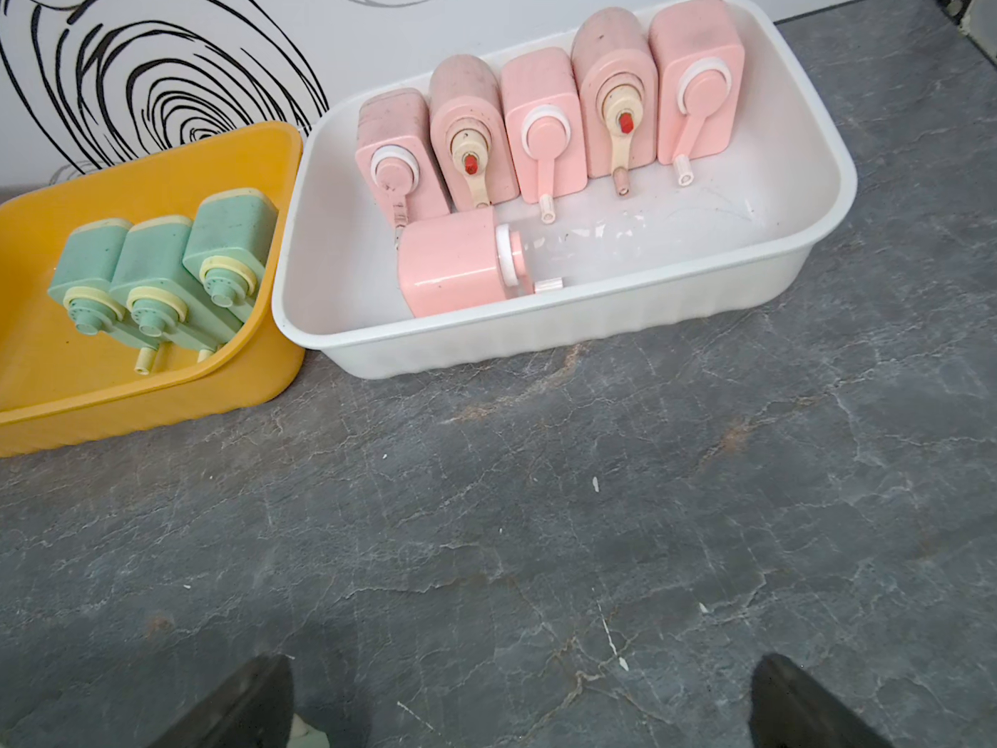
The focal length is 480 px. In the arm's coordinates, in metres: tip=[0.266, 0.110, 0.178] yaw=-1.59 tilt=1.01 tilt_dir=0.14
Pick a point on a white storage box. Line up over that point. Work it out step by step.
White storage box: pixel (668, 278)
Spot straight below the gripper: (604, 695)
Error right in the picture ≈ 0.056 m
Error up in the picture ≈ 0.179 m
Picture right, in the arm's axes = (cos(yaw), sin(yaw)) = (cos(-1.59), sin(-1.59)) = (-0.019, -1.000)
Picture up, in the arm's axes = (-sin(yaw), cos(yaw)) = (1.000, -0.019)
Move = error right × picture right + error up × picture up = 0.056 × (-0.019, -1.000) + 0.179 × (1.000, -0.019) = (0.178, -0.059) m
New position = tip + move = (0.266, 0.110) + (0.178, -0.059) = (0.444, 0.051) m
Distance to move = √(0.178² + (-0.059)²) = 0.188 m
Lined up before moving (within 0.02 m)? 0.188 ≥ 0.02, so no
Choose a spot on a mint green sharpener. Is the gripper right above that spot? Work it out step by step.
Mint green sharpener: pixel (235, 219)
Spot straight below the gripper: (604, 695)
Error right in the picture ≈ -0.233 m
Error up in the picture ≈ 0.278 m
Picture right, in the arm's axes = (cos(yaw), sin(yaw)) = (cos(-1.59), sin(-1.59)) = (-0.019, -1.000)
Picture up, in the arm's axes = (-sin(yaw), cos(yaw)) = (1.000, -0.019)
Move = error right × picture right + error up × picture up = -0.233 × (-0.019, -1.000) + 0.278 × (1.000, -0.019) = (0.282, 0.228) m
New position = tip + move = (0.266, 0.110) + (0.282, 0.228) = (0.548, 0.338) m
Distance to move = √(0.282² + 0.228²) = 0.363 m
Lined up (within 0.02 m)? 0.363 ≥ 0.02, so no
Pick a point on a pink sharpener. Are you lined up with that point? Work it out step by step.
Pink sharpener: pixel (692, 35)
Spot straight below the gripper: (604, 695)
Error right in the picture ≈ 0.096 m
Error up in the picture ≈ 0.360 m
Picture right, in the arm's axes = (cos(yaw), sin(yaw)) = (cos(-1.59), sin(-1.59)) = (-0.019, -1.000)
Picture up, in the arm's axes = (-sin(yaw), cos(yaw)) = (1.000, -0.019)
Move = error right × picture right + error up × picture up = 0.096 × (-0.019, -1.000) + 0.360 × (1.000, -0.019) = (0.358, -0.103) m
New position = tip + move = (0.266, 0.110) + (0.358, -0.103) = (0.624, 0.007) m
Distance to move = √(0.358² + (-0.103)²) = 0.373 m
Lined up (within 0.02 m)? 0.373 ≥ 0.02, so no
